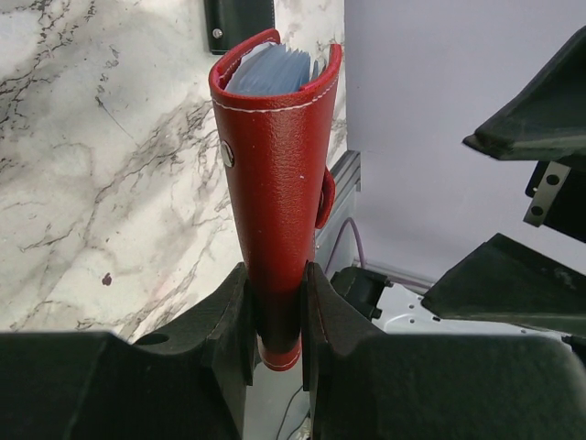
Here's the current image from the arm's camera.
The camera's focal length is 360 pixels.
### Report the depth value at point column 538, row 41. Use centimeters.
44.9 centimeters.

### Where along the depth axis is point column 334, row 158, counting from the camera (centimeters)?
59.5 centimeters.

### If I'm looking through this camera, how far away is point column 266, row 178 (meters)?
0.089 meters.

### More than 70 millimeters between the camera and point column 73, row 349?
No.

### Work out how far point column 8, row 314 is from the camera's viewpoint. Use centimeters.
20.3 centimeters.

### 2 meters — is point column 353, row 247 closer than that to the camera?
Yes.

